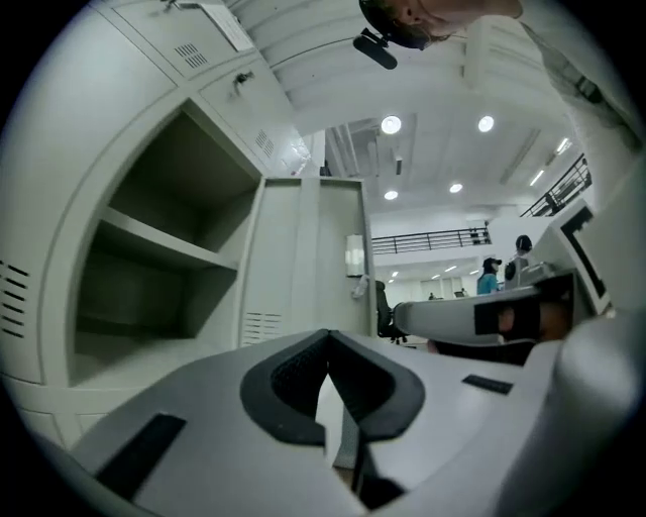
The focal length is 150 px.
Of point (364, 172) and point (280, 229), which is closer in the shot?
point (280, 229)

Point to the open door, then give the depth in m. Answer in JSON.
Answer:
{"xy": [304, 259], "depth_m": 0.293}

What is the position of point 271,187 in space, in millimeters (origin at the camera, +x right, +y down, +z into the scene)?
(-138, -177, 354)

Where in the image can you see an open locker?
(151,202)

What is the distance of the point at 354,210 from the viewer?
34.0cm

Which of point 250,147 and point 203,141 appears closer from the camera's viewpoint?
point 203,141

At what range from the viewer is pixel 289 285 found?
28.1 centimetres

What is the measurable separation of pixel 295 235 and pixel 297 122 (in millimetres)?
1567

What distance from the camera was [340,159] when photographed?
4149 millimetres

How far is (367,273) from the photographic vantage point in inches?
11.43

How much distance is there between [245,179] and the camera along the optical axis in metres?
0.345

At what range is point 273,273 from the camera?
29.0 cm

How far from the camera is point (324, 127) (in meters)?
1.253

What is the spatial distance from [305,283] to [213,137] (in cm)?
34.9

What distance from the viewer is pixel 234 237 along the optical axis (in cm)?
37.6

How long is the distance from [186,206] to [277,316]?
54.9 cm

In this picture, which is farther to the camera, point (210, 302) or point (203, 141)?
point (210, 302)

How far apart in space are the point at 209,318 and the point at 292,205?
0.355 metres

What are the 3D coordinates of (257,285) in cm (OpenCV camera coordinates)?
(-13.3, 5.5, 28.3)
